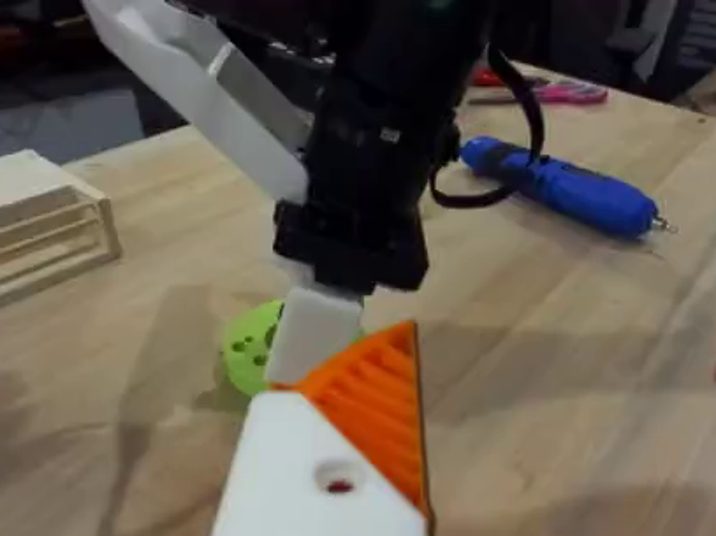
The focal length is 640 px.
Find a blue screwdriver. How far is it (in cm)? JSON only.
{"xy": [577, 192], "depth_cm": 58.1}
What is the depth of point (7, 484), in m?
0.329
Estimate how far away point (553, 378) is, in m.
0.429
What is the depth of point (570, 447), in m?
0.382
